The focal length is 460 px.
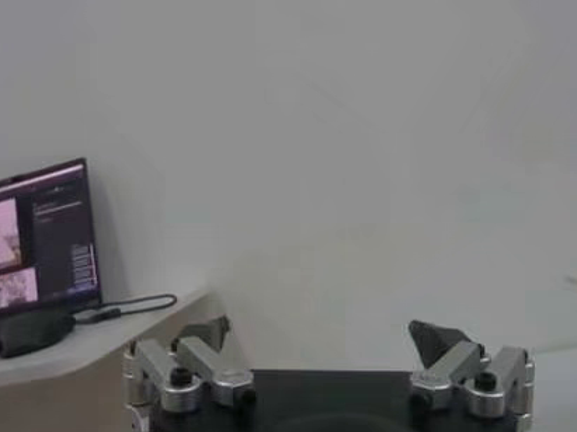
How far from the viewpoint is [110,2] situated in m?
0.821

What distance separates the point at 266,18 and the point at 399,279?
1.550ft

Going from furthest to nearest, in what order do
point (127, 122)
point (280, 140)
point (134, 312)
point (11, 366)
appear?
point (127, 122) > point (280, 140) > point (134, 312) > point (11, 366)

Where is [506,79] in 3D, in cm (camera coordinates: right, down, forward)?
(32.1, -20.1, 66.5)

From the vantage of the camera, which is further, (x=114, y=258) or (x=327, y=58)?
(x=114, y=258)

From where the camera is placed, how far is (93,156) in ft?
2.773

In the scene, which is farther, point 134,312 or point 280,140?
point 280,140

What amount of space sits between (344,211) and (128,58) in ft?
1.530

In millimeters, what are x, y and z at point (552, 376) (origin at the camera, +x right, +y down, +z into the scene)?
(350, 213, 597)

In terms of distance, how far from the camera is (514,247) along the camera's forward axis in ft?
2.206

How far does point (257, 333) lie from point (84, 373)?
0.355 meters

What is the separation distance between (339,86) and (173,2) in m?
0.327

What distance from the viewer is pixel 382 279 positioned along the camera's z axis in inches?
28.54

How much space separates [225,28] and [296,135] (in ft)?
0.716

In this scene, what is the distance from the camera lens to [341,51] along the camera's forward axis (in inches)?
28.52

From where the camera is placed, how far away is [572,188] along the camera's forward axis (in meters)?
0.649

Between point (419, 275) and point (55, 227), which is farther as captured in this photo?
point (55, 227)

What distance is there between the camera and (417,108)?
700 millimetres

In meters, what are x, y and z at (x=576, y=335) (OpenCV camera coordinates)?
(0.417, 0.173, 0.650)

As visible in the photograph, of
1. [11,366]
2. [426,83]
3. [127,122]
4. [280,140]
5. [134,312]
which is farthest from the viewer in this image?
[127,122]

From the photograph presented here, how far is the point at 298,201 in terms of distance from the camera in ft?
2.474

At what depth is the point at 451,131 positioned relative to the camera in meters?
0.689

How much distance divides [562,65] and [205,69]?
0.551m
